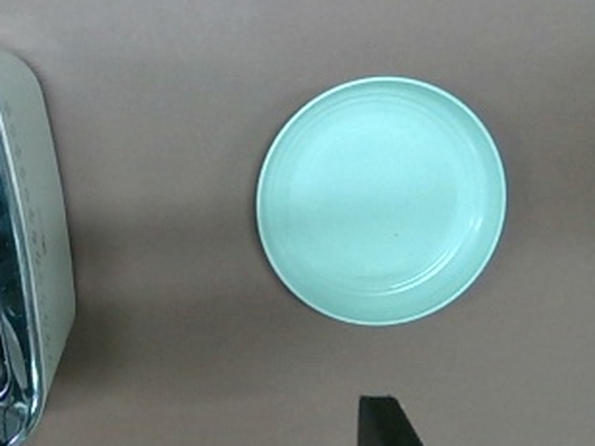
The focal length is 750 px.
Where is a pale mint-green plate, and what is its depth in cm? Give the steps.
Location: (381, 197)
Edge pixels: (255, 201), (505, 201)
Apparent size = 505 − 255 = 250 px
Physical size ≈ 20.0 cm
Distance from the camera = focal length × physical size ÷ apparent size = 750 × 20.0 ÷ 250 = 60.0 cm
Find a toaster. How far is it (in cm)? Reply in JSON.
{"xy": [16, 238], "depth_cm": 42.0}
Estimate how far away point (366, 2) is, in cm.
59.4
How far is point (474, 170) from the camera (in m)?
0.599
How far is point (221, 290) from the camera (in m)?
0.612
